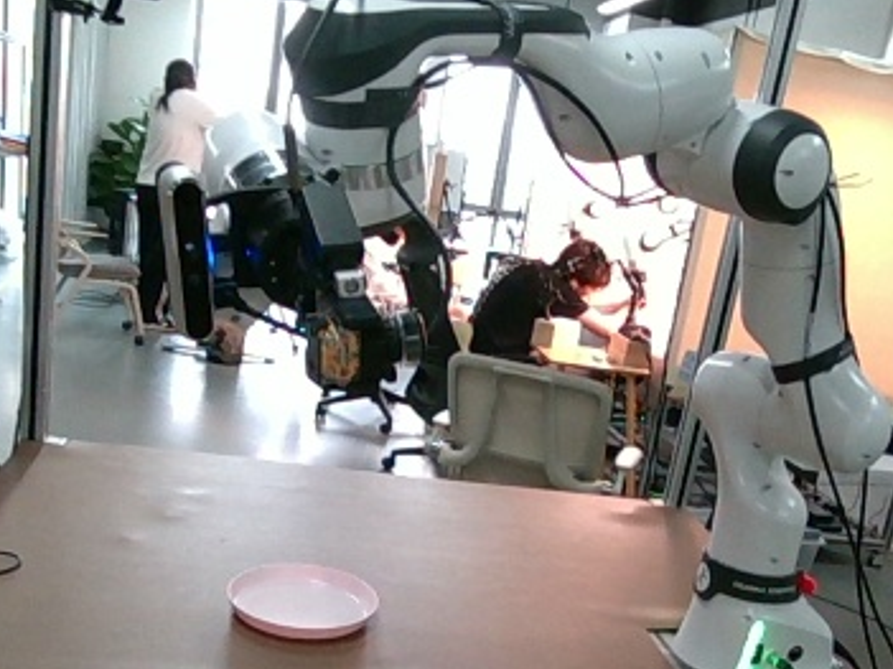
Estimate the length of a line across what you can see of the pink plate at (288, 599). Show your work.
Actual span ≈ 17.9 cm
Edge pixels: (229, 597), (376, 607)
Span in pixels = √((376 - 229)² + (607 - 597)²) = 147 px
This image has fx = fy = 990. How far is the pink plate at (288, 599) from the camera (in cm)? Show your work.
Depth = focal length · actual span / span in pixels = 990 · 17.9 / 147 = 120.6 cm
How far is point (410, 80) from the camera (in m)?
0.732
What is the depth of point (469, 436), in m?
2.661
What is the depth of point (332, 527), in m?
1.532
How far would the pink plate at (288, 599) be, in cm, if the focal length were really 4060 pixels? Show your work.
Depth = focal length · actual span / span in pixels = 4060 · 17.9 / 147 = 494.4 cm
